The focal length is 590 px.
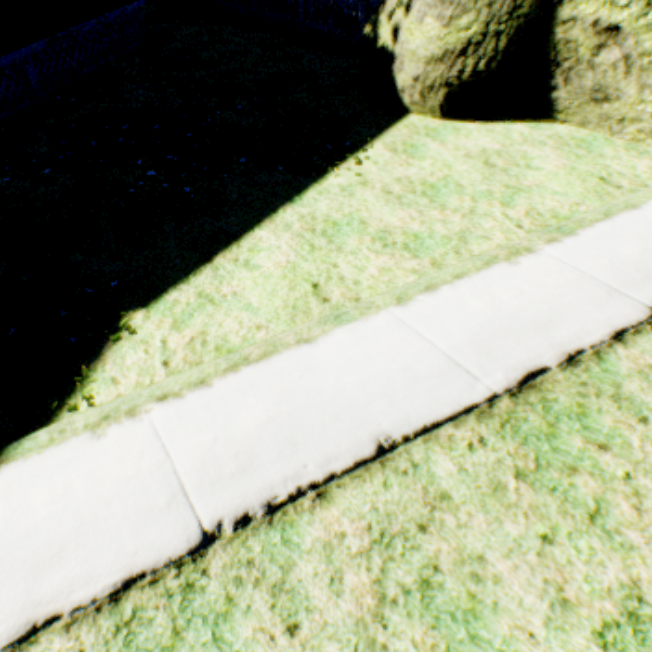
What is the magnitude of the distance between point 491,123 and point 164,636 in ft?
26.6

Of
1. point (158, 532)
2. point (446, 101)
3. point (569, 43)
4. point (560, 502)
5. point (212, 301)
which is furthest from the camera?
point (446, 101)

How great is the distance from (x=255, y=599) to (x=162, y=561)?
567 millimetres

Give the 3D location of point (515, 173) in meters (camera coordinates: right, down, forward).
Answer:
(2.29, -1.93, 7.65)

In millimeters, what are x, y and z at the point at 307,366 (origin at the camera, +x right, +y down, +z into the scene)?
(-176, 292, 4738)

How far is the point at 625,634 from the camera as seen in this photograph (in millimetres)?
3358

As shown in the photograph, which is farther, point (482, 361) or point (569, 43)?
point (569, 43)

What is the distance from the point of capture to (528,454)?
13.7ft

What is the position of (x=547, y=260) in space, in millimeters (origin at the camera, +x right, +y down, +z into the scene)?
(2002, -652, 5924)

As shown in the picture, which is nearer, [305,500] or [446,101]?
[305,500]

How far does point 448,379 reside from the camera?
184 inches

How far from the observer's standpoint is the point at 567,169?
771 cm

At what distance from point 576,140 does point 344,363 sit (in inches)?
222

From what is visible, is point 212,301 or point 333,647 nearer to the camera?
point 333,647

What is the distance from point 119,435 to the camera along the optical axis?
4146 millimetres

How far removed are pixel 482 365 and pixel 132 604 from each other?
115 inches

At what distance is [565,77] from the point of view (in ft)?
27.9

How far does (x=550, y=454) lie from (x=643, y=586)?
0.83 meters

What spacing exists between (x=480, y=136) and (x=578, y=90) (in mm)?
1410

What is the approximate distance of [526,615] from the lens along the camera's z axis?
339 cm

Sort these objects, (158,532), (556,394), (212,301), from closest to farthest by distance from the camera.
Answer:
(158,532), (556,394), (212,301)

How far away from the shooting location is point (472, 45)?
8.44 meters

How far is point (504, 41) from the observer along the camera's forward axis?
328 inches
